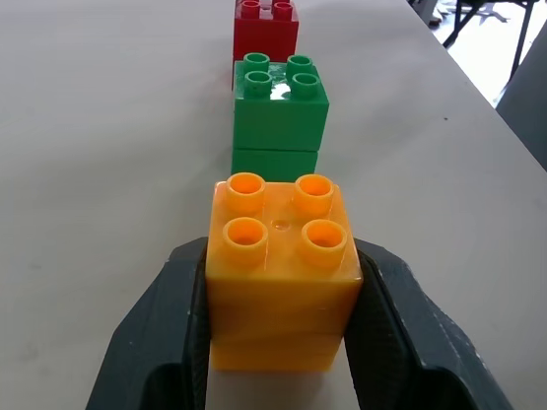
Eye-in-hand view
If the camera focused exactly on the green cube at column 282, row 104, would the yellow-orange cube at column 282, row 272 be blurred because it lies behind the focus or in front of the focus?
in front of the focus
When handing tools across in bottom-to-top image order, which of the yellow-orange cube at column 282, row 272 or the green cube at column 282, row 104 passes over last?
the green cube
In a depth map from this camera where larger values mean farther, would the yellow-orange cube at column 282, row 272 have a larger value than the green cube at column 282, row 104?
no
